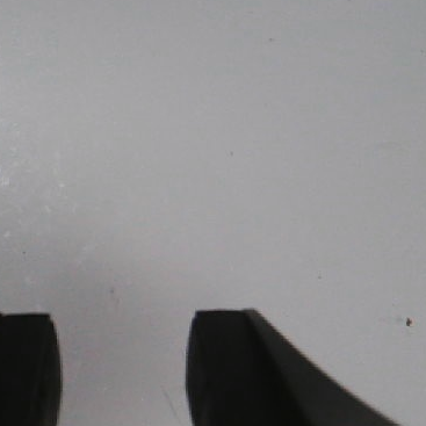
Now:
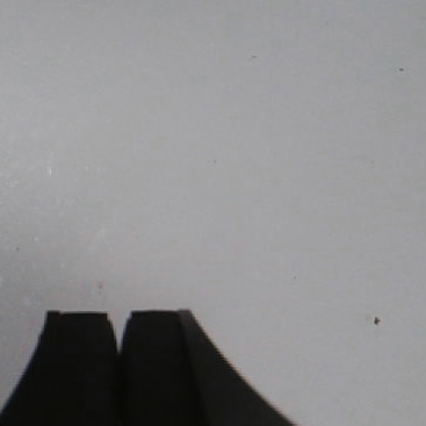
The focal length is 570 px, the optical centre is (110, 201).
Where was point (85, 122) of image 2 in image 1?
[92, 115]
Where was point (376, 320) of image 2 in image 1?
[408, 322]
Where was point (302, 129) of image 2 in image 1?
[323, 116]
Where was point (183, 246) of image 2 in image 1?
[200, 244]
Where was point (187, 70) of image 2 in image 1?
[199, 56]
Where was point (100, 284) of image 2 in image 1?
[113, 287]
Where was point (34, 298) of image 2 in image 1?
[44, 304]
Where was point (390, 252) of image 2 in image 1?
[420, 245]
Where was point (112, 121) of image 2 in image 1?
[121, 113]
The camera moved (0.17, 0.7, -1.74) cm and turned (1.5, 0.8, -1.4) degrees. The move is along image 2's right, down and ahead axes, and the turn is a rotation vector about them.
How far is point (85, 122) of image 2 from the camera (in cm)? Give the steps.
In image 1: (92, 115)
Lens distortion: small
Without the rotation = (92, 115) rotated by (-1.5, -0.8, 1.4) degrees = (86, 130)
Shift in y = 130 - 122 = 8 px, too small to triangulate
Depth by eye ≈ 35.4 cm
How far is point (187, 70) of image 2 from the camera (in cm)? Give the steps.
In image 1: (199, 56)
Lens distortion: small
Without the rotation = (199, 56) rotated by (-1.5, -0.8, 1.4) degrees = (194, 74)
Shift in x = 194 - 187 = 7 px, too small to triangulate
Depth by eye ≈ 37.4 cm
